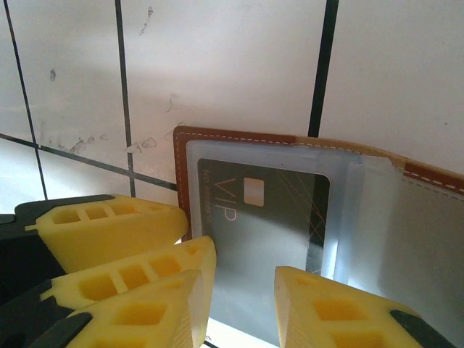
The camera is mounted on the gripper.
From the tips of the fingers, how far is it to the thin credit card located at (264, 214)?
2.9 cm
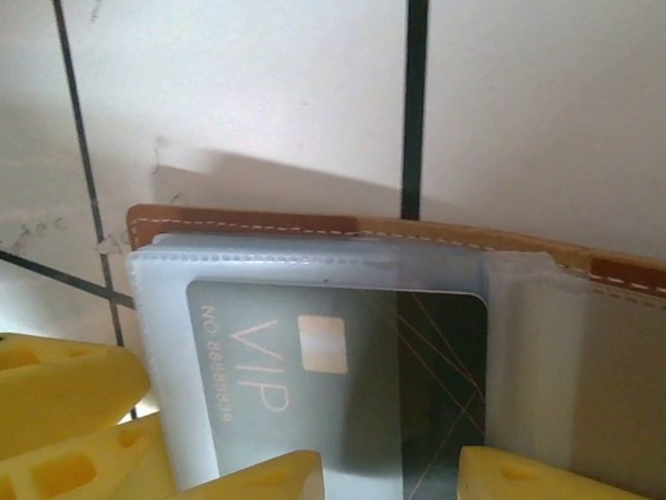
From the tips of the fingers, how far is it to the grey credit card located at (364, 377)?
1.9 cm
